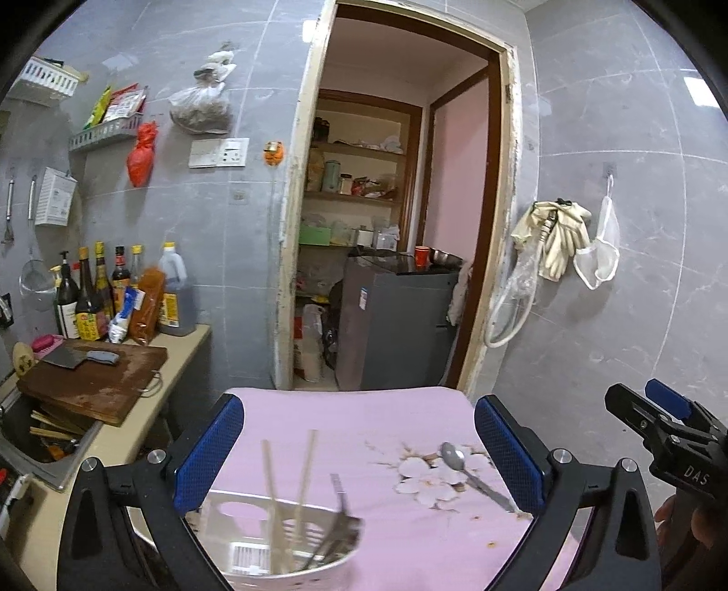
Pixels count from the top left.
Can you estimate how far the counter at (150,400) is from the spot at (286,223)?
around 56cm
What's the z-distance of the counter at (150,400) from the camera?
around 40cm
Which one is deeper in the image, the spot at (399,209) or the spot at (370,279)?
the spot at (399,209)
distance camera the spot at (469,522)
around 27cm
